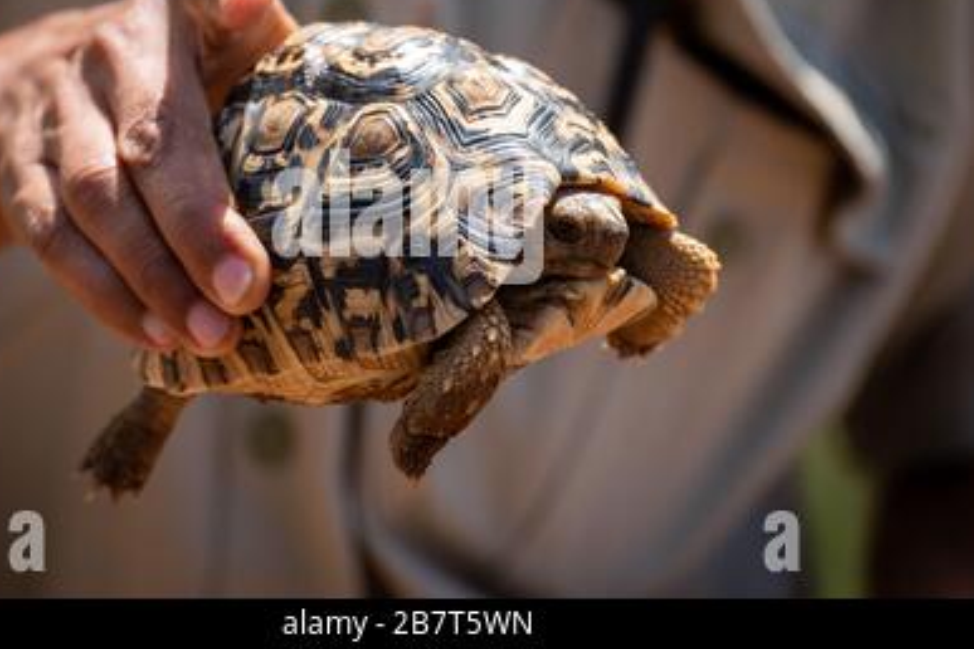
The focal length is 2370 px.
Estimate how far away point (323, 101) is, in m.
0.561
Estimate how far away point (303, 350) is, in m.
0.544
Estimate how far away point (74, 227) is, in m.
0.579
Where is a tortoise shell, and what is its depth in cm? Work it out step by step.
Location: (388, 199)
Edge pixels: (162, 386), (549, 79)
Size in pixels = √((549 − 162)² + (386 − 79)²) = 494 px
Real size ≈ 11.5 cm
Depth = focal length × real size ÷ size in pixels = 2370 × 11.5 ÷ 494 = 55.2 cm
